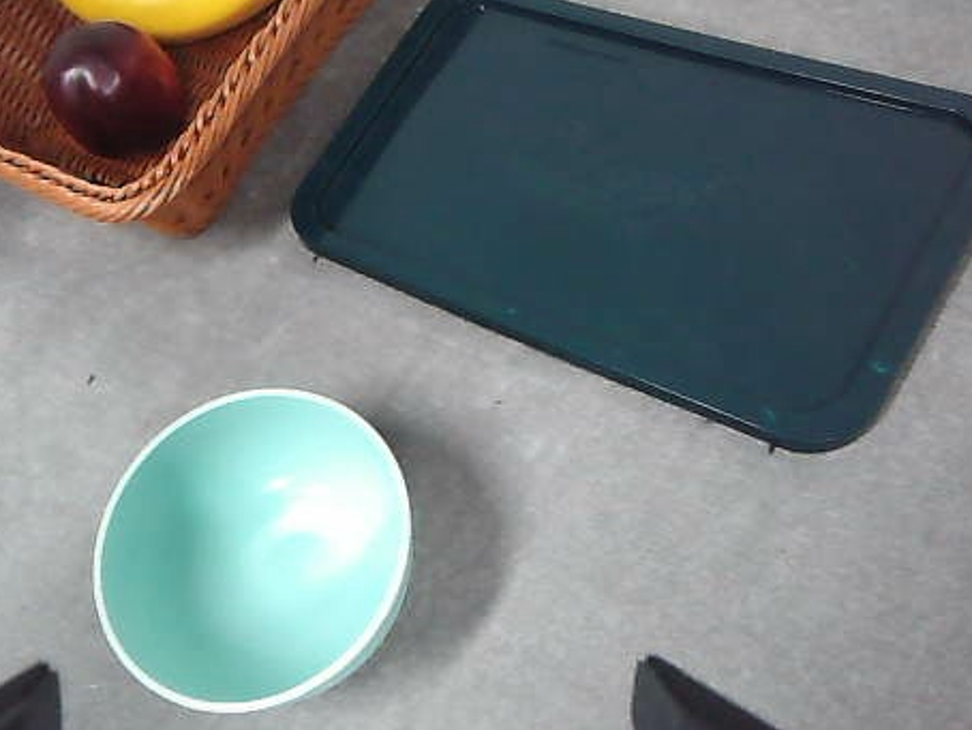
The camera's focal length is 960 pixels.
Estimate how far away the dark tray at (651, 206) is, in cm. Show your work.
True size ≈ 27.0 cm
Edges: (384, 66), (942, 301)
Size in the image = √((942 − 384)² + (301 − 66)²) = 605 px
Depth = focal length × true size ÷ size in the image = 960 × 27.0 ÷ 605 = 42.8 cm
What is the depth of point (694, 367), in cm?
37.1
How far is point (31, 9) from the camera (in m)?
0.519
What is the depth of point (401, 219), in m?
0.441
